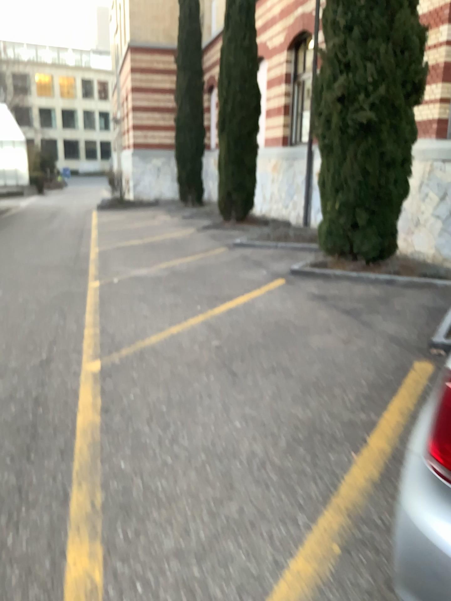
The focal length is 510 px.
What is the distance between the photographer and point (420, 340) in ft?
15.2

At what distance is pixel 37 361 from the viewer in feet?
13.7

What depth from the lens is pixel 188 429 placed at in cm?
302

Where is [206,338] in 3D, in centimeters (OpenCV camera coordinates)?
(-17, 41, 473)

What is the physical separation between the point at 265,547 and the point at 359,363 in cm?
226

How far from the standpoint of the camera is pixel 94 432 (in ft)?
9.89

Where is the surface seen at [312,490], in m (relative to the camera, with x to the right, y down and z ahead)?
(0.43, 0.95, 2.45)

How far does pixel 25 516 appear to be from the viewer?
2.29 metres

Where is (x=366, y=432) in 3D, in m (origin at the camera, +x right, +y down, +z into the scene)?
(0.83, 0.81, 2.97)

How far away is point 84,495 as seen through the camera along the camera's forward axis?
94.6 inches

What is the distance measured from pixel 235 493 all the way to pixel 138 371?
68.4 inches

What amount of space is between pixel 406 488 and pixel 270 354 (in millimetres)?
2927

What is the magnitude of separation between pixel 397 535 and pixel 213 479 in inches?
49.6

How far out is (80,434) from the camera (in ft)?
9.73

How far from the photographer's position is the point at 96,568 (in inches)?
79.4

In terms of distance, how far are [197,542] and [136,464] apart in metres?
0.67

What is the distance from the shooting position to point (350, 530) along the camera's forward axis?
2.15 meters

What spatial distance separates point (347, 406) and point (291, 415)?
0.41m
